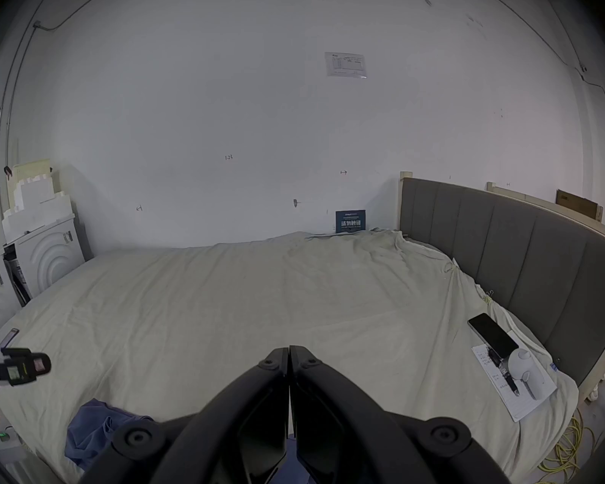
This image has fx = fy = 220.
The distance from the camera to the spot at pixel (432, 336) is 40.1 cm.
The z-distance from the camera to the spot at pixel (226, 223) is 117.0 cm.
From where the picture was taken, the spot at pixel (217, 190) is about 110.9 cm away.
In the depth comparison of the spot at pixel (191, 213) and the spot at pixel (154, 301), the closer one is the spot at pixel (154, 301).
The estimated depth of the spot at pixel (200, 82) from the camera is 89.5 cm.
